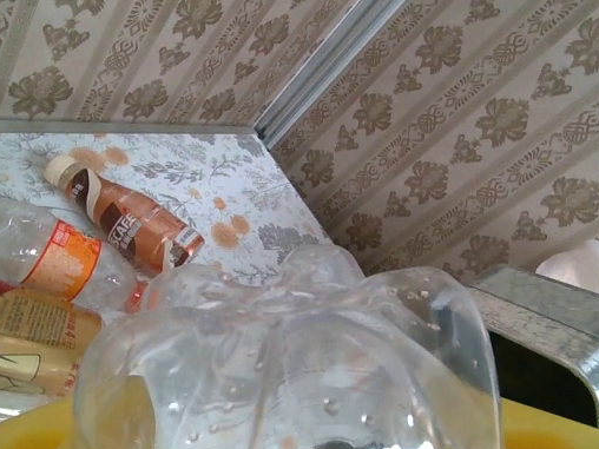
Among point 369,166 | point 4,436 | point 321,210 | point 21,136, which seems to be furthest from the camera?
point 321,210

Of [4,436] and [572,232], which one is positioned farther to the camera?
[572,232]

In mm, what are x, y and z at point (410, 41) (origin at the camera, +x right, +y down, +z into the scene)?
(166, -274, 702)

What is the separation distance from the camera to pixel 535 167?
2.091 feet

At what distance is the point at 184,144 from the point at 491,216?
451 mm

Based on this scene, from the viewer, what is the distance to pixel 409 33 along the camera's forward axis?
0.70m

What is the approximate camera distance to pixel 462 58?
66.6cm

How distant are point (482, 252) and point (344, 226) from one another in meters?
0.23

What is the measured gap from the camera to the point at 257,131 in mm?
843

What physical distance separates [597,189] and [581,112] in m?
0.10

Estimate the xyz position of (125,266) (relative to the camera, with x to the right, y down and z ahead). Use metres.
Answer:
(-0.152, 0.037, 0.393)

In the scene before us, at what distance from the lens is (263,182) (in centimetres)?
71.3

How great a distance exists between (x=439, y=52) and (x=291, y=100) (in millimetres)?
252

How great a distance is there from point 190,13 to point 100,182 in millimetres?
226

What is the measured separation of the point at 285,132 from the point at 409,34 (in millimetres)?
266

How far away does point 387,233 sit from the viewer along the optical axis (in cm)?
77.2

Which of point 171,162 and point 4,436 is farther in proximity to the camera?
point 171,162

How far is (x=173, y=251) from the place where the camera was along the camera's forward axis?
1.399 ft

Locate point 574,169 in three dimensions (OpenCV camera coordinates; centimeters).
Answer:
(35.7, -7.2, 61.3)

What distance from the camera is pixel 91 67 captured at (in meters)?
0.50

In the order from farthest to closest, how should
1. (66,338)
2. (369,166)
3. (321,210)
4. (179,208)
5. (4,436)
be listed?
(321,210), (369,166), (179,208), (66,338), (4,436)

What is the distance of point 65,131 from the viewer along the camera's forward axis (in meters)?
0.51

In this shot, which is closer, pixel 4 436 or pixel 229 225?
pixel 4 436
